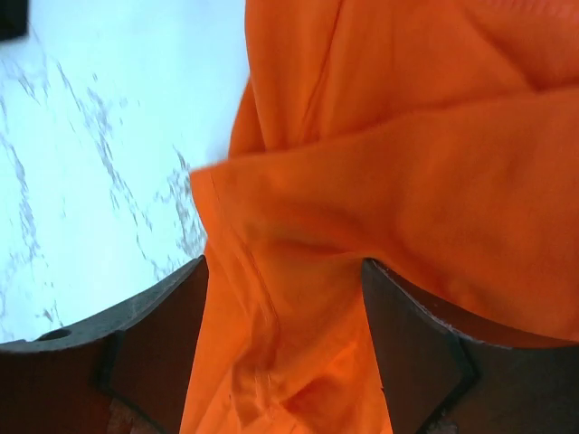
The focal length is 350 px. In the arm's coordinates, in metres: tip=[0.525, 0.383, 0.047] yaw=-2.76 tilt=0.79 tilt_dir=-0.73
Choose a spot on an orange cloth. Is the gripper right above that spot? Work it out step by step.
Orange cloth: at (404, 136)
Where the gripper would land: (289, 263)
Gap right in the image ≈ 0.044 m
Gap up in the image ≈ 0.054 m
Image right, in the arm's axes = (cos(yaw), sin(yaw)) = (cos(-2.76), sin(-2.76)) = (-0.928, -0.372)
Image up, in the arm's axes = (-sin(yaw), cos(yaw)) = (0.372, -0.928)
Move = gap right × image right + gap up × image up = 0.044 × (-0.928, -0.372) + 0.054 × (0.372, -0.928) = (-0.021, -0.066) m
Target = tip + move = (0.525, 0.383) + (-0.021, -0.066) = (0.504, 0.317) m
Distance to move = √((-0.021)² + (-0.066)²) = 0.069 m
Lined up (within 0.02 m)? 0.069 ≥ 0.02, so no
